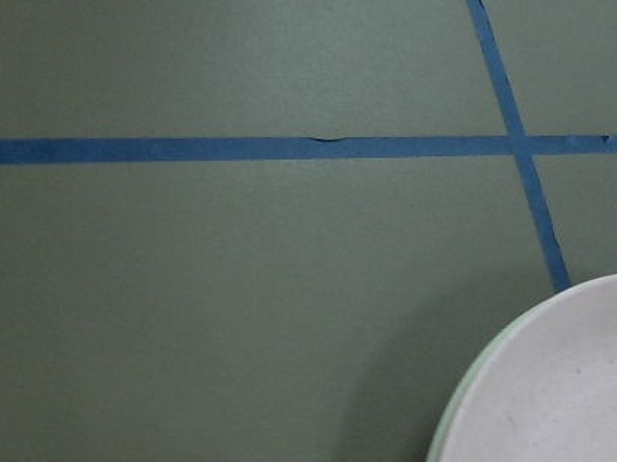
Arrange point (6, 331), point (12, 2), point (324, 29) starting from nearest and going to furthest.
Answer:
point (6, 331)
point (12, 2)
point (324, 29)

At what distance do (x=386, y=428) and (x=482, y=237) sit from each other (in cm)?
9.5

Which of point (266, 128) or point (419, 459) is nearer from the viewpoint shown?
point (419, 459)

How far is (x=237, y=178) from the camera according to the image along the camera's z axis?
0.277 metres

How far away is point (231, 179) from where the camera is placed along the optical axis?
0.276 meters

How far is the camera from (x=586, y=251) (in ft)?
1.012

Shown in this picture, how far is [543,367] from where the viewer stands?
0.817 ft

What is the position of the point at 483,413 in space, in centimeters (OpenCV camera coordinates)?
(6.0, 6.3, 23.1)

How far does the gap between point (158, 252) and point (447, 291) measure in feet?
0.382

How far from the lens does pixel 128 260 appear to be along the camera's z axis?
0.253 m

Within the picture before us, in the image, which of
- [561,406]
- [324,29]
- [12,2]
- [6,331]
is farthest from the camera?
[324,29]

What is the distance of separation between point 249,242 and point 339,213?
4.0 centimetres

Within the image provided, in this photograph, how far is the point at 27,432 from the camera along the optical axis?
0.224 m

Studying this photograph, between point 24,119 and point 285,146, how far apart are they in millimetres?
97

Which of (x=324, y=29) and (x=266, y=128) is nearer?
(x=266, y=128)

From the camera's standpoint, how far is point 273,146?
28.6 cm

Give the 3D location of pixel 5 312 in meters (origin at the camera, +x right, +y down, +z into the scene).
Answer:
(-0.100, 0.027, 0.236)

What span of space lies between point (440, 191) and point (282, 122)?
0.243 ft

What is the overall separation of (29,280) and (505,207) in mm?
197

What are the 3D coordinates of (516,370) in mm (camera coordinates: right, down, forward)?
(74, 50, 240)

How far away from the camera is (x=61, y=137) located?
264 millimetres

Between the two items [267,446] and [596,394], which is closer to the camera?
[267,446]

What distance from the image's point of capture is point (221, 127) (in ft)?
0.929
